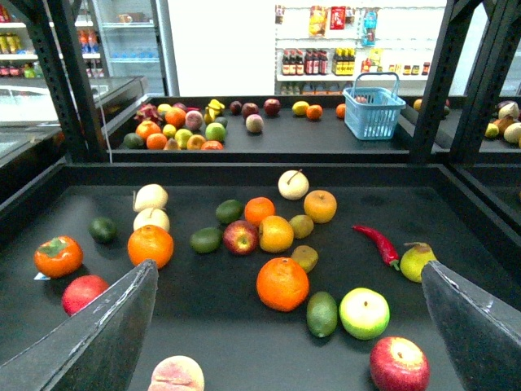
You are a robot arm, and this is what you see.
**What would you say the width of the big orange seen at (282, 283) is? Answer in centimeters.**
9.5 centimeters

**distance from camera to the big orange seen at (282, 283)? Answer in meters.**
0.585 meters

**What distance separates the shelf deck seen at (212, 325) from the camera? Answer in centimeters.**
59.4 centimeters

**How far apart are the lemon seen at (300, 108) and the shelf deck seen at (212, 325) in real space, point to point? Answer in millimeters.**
1422 millimeters

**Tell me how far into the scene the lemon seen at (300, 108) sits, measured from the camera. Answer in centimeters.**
177.6 centimeters

